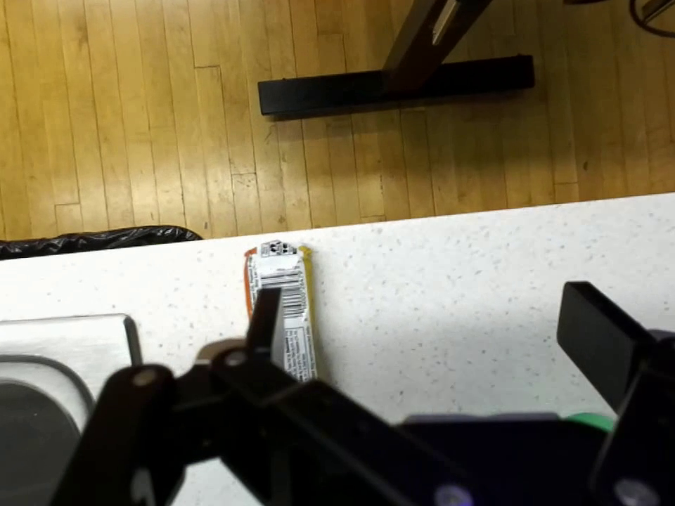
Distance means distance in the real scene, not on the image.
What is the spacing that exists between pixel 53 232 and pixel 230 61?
570 millimetres

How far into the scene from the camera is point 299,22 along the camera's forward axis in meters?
1.18

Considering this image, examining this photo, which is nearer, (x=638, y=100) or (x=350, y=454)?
(x=350, y=454)

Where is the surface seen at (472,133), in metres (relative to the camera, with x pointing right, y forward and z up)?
(0.317, 1.216, 0.283)

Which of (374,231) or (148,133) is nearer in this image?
(374,231)

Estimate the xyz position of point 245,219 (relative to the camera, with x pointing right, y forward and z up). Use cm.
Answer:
(-21.7, 119.5, 7.8)

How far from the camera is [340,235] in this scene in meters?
0.34

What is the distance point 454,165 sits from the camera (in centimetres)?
121.7

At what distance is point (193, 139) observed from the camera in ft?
3.87

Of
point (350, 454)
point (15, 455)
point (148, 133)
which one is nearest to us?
point (350, 454)

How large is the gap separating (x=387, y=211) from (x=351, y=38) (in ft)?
1.35

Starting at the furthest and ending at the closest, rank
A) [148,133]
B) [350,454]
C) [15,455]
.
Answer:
[148,133] > [15,455] > [350,454]

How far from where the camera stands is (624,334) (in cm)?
12.6

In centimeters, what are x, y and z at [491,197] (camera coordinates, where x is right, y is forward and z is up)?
(36.6, 122.5, 13.3)

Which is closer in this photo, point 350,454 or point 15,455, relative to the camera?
point 350,454

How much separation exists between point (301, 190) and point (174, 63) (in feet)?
1.35

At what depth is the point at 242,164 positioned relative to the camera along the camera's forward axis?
1188 millimetres

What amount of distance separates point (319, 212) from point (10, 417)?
2.983 ft

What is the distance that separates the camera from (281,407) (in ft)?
0.29

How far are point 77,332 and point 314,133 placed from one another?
93.4 cm

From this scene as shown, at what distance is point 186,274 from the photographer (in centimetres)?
33.7

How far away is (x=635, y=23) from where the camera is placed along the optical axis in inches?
48.41

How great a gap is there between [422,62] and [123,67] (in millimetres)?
694
